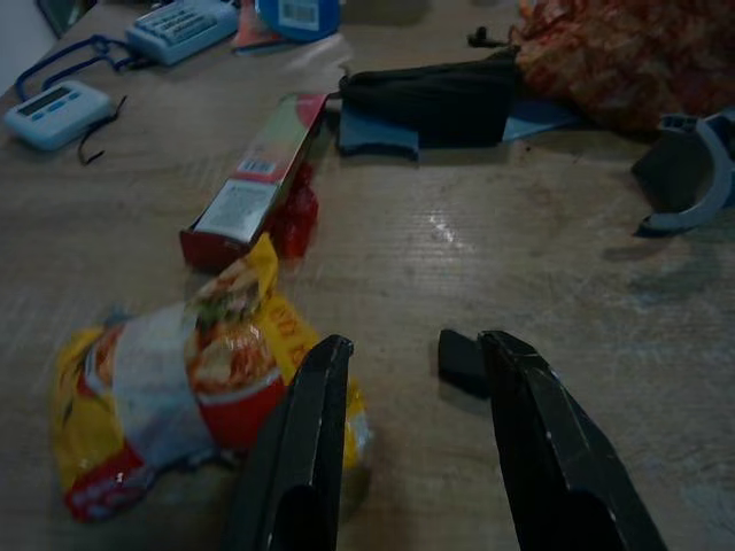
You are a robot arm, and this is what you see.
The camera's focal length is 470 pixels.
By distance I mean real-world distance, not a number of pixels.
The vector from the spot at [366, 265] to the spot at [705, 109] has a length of 20.6 cm.
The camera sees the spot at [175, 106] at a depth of 34.1 cm.
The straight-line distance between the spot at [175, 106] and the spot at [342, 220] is 18.3 cm.
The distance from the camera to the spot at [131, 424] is 14.5 cm.
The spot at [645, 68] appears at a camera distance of 25.5 cm.
